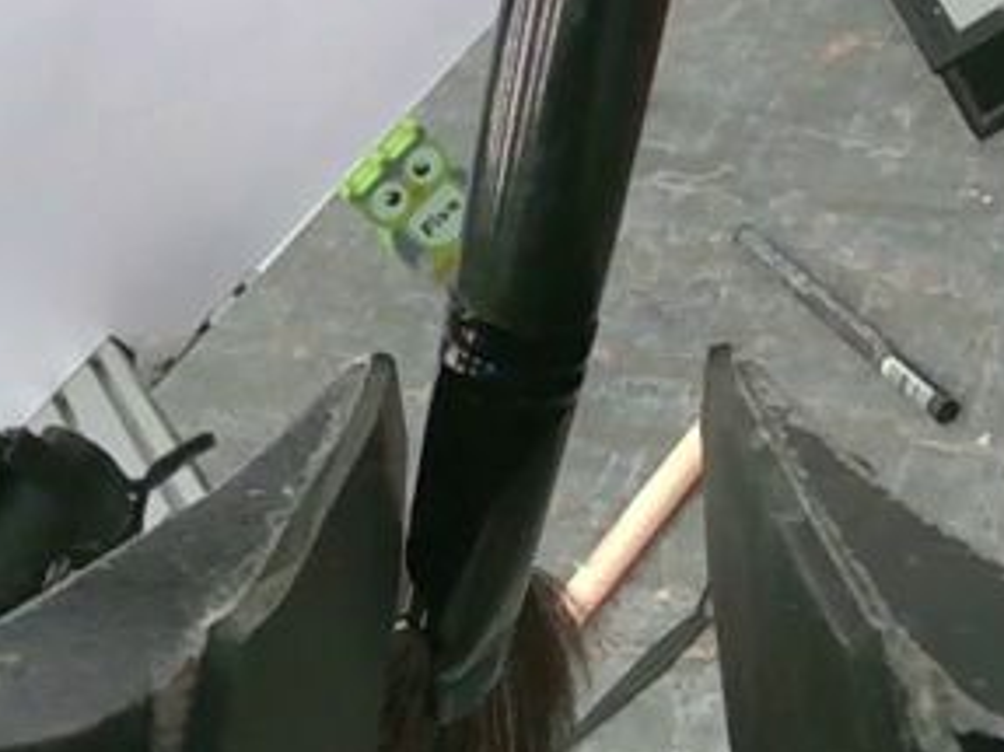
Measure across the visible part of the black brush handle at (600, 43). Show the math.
Physical size: about 1.4 cm
Endpoints: (501, 23), (656, 55)
Size in the image = sqrt((656 - 501)^2 + (55 - 23)^2) = 158 px
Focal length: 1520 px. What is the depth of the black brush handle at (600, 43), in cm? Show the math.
Distance = focal length * physical size / size in the image = 1520 * 1.4 / 158 = 13.5 cm
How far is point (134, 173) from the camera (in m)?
0.884
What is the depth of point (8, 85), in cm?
83.6
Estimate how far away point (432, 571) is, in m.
0.145
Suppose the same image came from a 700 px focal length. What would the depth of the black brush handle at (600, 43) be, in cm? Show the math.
Distance = focal length * physical size / size in the image = 700 * 1.4 / 158 = 6.2 cm
